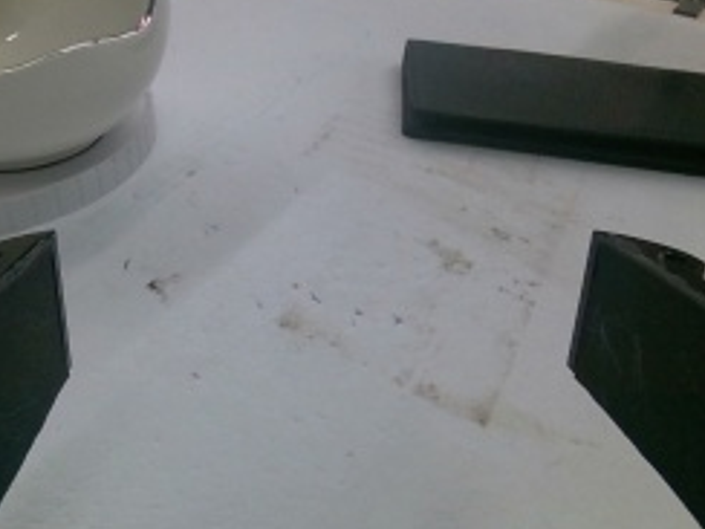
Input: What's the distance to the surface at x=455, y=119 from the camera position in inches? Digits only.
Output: 12.7
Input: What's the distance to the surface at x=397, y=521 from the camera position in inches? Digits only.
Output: 6.7
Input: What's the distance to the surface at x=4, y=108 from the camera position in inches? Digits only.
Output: 7.8
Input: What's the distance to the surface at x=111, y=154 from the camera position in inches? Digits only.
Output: 10.2
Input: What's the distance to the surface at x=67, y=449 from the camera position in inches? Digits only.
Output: 6.6
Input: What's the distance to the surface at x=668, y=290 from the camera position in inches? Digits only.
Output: 3.5
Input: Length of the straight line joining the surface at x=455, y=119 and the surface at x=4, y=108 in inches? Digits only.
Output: 8.3
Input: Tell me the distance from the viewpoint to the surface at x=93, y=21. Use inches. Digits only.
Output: 10.5
